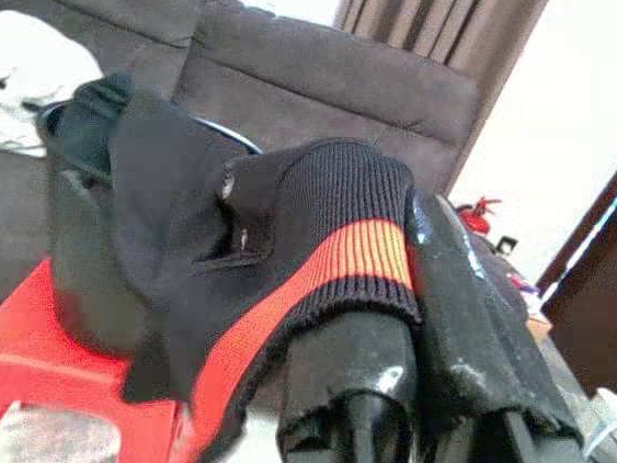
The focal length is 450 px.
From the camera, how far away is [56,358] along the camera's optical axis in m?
0.564

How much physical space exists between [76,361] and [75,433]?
1.494 feet

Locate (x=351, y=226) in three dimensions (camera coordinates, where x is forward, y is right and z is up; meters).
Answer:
(0.068, 0.007, 0.001)

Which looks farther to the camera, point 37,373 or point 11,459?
point 11,459

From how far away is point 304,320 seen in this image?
0.192ft

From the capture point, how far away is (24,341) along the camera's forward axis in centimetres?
56.8

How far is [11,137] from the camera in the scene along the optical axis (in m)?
0.878

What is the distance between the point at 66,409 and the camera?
571 mm

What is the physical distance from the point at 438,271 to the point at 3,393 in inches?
25.95

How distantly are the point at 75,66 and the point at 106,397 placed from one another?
69.4 centimetres

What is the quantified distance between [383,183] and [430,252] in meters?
0.019

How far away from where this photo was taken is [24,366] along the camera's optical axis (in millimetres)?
545

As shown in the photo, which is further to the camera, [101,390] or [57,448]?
[57,448]

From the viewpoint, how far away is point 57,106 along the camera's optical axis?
0.483 metres

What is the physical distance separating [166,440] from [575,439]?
0.640 metres

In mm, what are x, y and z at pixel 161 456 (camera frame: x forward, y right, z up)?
(617, -204, -313)

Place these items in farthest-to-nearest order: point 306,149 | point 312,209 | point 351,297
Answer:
point 306,149
point 312,209
point 351,297

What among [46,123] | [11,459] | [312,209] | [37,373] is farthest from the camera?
[11,459]

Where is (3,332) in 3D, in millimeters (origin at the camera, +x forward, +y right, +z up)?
(568, -388, -129)

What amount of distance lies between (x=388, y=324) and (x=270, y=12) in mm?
1352

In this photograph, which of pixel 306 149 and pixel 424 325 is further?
pixel 306 149

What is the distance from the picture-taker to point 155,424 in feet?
1.919

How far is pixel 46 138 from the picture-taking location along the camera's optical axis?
0.458 metres
